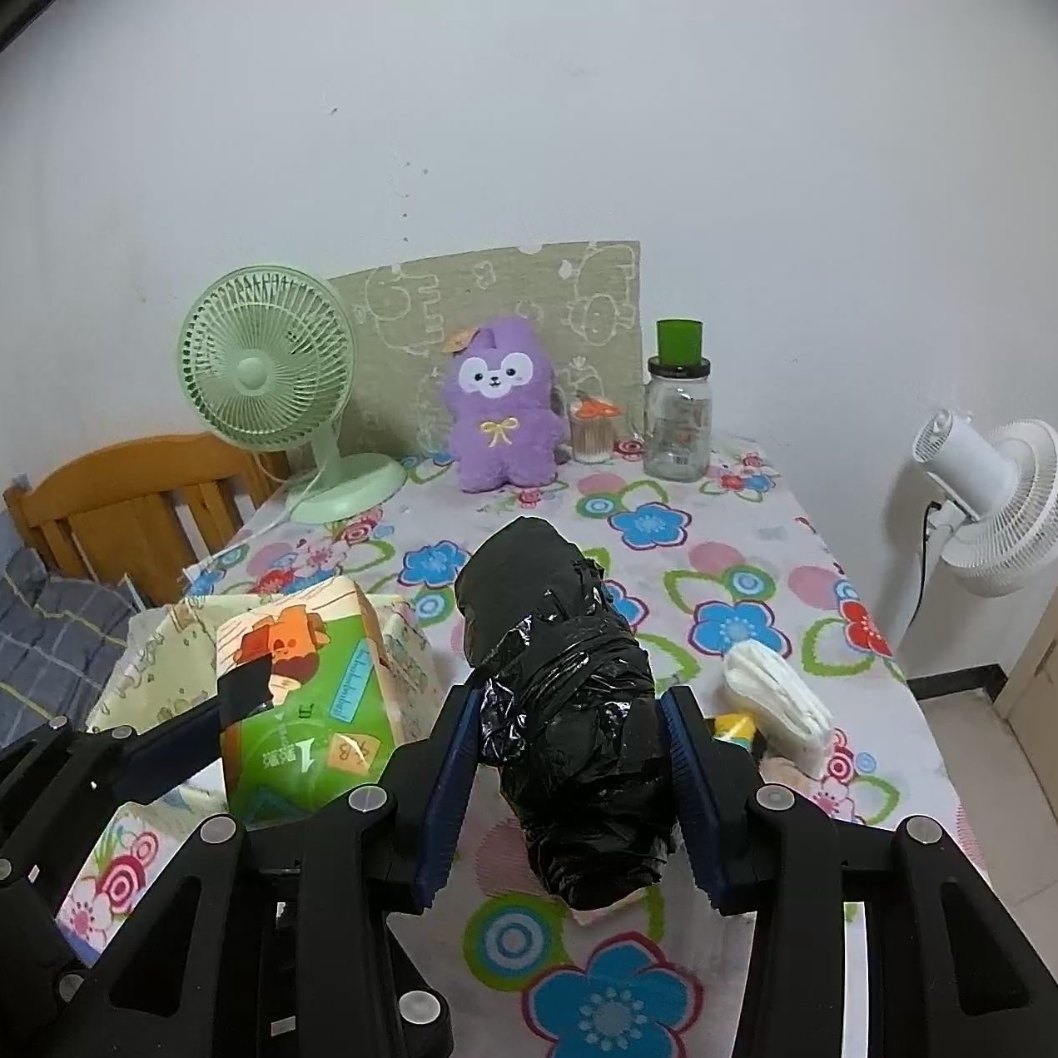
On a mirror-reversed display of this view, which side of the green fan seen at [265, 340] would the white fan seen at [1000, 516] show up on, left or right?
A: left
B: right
A
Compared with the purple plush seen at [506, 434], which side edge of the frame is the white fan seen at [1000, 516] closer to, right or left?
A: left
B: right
B
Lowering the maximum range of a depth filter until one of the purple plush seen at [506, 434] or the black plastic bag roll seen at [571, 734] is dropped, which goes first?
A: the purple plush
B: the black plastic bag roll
A
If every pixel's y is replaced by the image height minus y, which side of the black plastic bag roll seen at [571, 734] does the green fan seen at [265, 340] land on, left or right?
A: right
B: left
B
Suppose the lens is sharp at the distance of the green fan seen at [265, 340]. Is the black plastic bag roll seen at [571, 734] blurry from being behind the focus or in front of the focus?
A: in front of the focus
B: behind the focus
A
